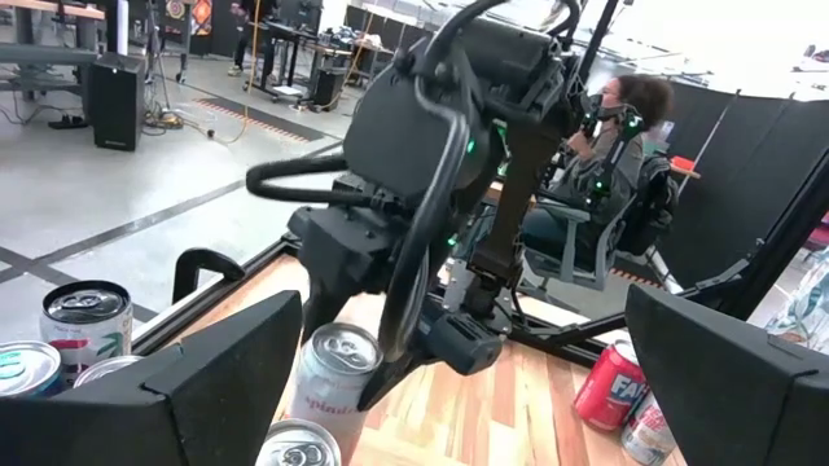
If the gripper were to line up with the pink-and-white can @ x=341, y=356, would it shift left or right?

My answer: left.

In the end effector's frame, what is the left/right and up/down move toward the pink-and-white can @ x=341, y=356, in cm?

It's 6.6 cm left and 13.0 cm down.

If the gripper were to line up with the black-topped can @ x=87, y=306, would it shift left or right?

My answer: left.

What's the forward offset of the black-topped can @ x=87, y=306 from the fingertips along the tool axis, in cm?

18.7 cm in the pointing direction.

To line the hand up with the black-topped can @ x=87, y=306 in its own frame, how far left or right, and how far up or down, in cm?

It's 26.7 cm left and 10.5 cm down in the gripper's frame.

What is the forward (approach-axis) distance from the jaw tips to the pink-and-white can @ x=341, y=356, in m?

Approx. 0.159 m.

